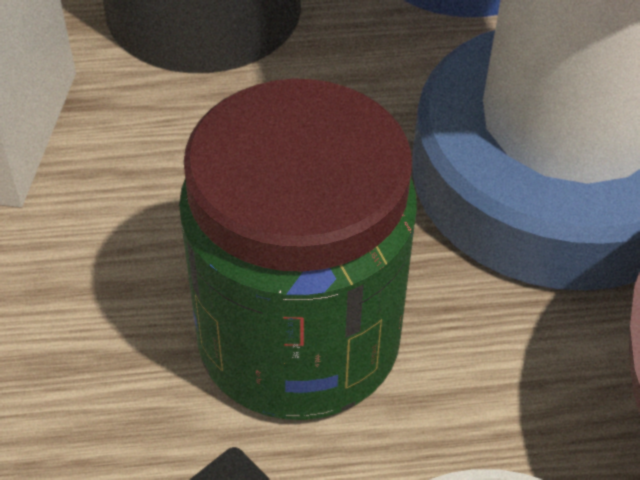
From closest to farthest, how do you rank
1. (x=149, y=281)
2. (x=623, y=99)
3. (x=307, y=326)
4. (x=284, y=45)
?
(x=307, y=326) < (x=623, y=99) < (x=149, y=281) < (x=284, y=45)

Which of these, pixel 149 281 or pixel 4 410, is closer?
pixel 4 410

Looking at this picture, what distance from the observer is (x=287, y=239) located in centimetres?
29.3

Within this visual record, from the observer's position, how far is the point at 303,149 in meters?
0.31

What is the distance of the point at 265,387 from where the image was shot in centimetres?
34.6

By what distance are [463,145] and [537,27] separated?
6.2 cm

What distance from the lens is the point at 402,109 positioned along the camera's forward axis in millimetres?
459

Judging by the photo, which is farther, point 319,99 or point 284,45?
point 284,45

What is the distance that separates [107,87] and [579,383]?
229 millimetres

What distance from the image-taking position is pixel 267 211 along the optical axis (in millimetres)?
298

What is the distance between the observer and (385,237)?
1.013 ft

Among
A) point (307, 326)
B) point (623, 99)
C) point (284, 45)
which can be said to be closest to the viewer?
point (307, 326)

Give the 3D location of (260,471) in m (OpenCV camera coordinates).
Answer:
(-0.019, 0.074, 0.354)

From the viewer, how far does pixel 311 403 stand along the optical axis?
0.35 meters

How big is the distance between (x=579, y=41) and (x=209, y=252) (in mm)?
132

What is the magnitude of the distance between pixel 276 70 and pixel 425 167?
0.10 meters

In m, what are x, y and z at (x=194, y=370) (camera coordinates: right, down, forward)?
(-0.043, 0.045, 0.378)

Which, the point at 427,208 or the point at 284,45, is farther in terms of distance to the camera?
the point at 284,45

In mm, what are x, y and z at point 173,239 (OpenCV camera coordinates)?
(-55, 0, 414)

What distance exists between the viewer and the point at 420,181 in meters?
0.42

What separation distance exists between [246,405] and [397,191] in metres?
0.10

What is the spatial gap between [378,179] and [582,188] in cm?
11.0

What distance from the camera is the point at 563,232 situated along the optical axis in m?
0.38
